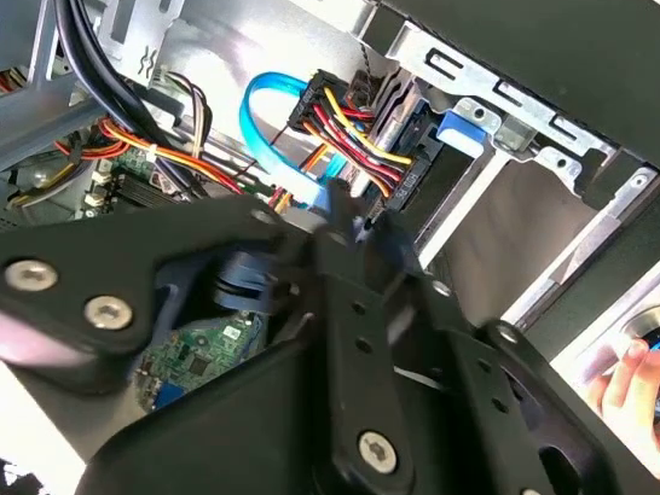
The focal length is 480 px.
The distance from the camera to pixel <370, 7> is 14.1 centimeters.
Measured in 3D, the distance from pixel <526, 459> to pixel <313, 476> is 3.5 centimeters.
Checking pixel <614, 444> against pixel <333, 448>, the one with less depth is pixel <333, 448>.
Seen from the camera, pixel <404, 373> lies at a depth of 9.5 centimeters.
The estimated depth of pixel <526, 459> from the camera is 7.5 centimeters.
